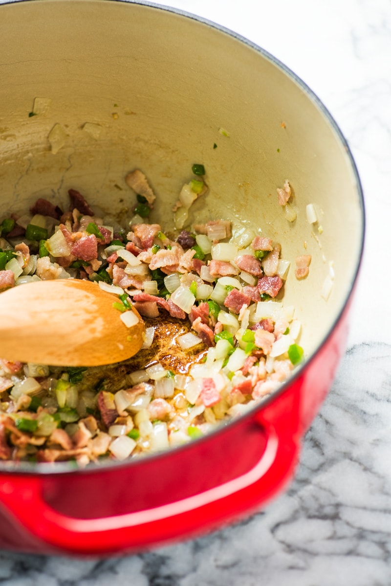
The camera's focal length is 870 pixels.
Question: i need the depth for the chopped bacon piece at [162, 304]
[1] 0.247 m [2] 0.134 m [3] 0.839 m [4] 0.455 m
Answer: [4] 0.455 m

